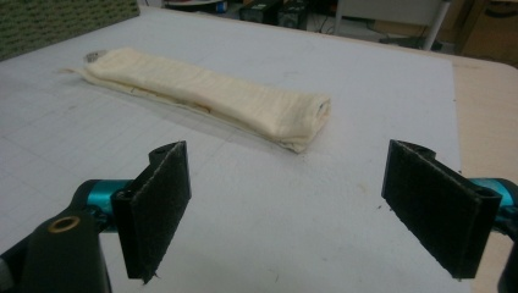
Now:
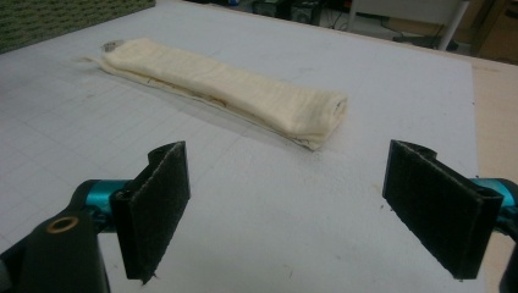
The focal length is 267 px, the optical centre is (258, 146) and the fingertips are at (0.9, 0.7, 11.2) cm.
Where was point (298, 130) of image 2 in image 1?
[282, 133]
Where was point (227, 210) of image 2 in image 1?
[213, 216]
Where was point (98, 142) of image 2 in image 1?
[80, 153]
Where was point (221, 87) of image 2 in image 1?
[205, 93]
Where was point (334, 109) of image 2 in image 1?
[317, 111]
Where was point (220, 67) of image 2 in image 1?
[204, 74]
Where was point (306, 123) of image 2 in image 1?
[289, 126]
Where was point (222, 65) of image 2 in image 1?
[207, 71]
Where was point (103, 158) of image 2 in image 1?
[85, 169]
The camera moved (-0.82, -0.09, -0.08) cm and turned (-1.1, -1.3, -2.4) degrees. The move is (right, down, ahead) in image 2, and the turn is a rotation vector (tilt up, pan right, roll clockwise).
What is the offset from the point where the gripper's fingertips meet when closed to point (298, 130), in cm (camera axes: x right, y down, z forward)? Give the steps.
Match in image 1: (282, 133)
Lens distortion: small
Corrected for the turn = (282, 133) rotated by (1.1, 1.3, 2.4) degrees = (289, 129)
Disparity in x = 289 − 298 = -9 px, too small to triangulate
Depth by eye ≈ 23.7 cm
Right of the camera = (x − centre x) × depth ÷ focal length = (298 − 258) × 23.7 ÷ 267 = 3.6 cm
Down from the camera = (y − centre y) × depth ÷ focal length = (130 − 146) × 23.7 ÷ 267 = -1.4 cm
From the fingertips = (right, down, depth) − fingertips = (3.6, -1.4, 23.7) − (0.9, 0.7, 11.2) = (2.7, -2.1, 12.5) cm
Between the fingers? no
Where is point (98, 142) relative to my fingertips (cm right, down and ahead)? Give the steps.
Match in image 1: (80, 153)
Lens distortion: small
Corrected for the turn = (80, 153) rotated by (1.1, 1.3, 2.4) degrees = (89, 141)
Disparity in x = 89 − 98 = -9 px, too small to triangulate
Depth by eye ≈ 24.3 cm
Right of the camera = (x − centre x) × depth ÷ focal length = (98 − 258) × 24.3 ÷ 267 = -14.6 cm
Down from the camera = (y − centre y) × depth ÷ focal length = (142 − 146) × 24.3 ÷ 267 = -0.4 cm
From the fingertips = (right, down, depth) − fingertips = (-14.6, -0.4, 24.3) − (0.9, 0.7, 11.2) = (-15.5, -1.1, 13.1) cm
Between the fingers? no
